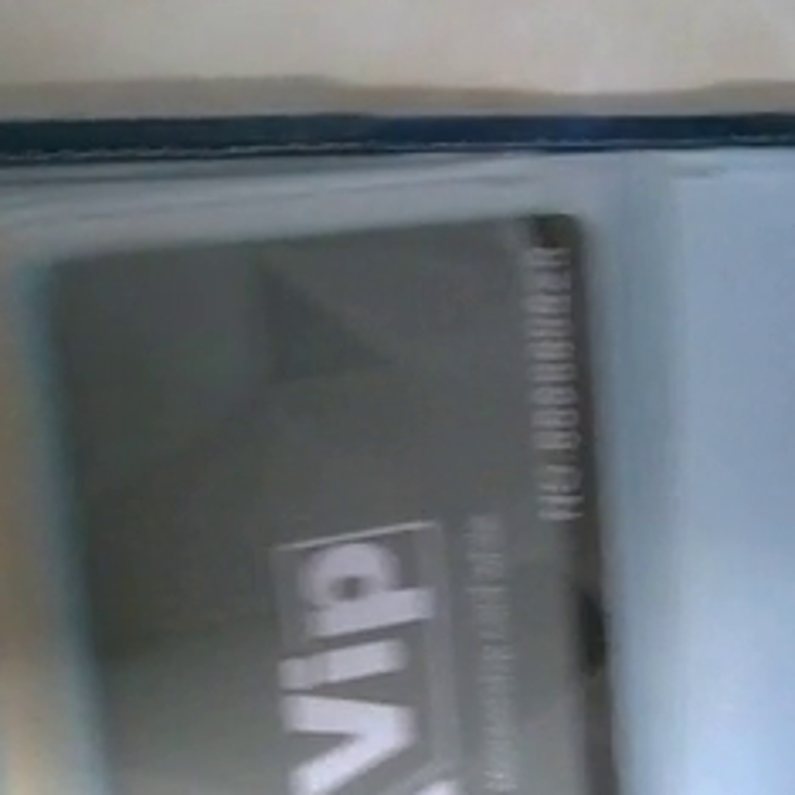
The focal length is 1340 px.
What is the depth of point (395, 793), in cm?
13.5
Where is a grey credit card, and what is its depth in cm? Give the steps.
Pixel: (327, 436)
Edge pixels: (83, 625), (598, 591)
Size in pixels = √((598 − 83)² + (625 − 591)²) = 516 px
Physical size ≈ 5.3 cm
Depth = focal length × physical size / size in pixels = 1340 × 5.3 / 516 = 13.8 cm
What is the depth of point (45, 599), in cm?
11.9
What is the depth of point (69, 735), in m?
0.122
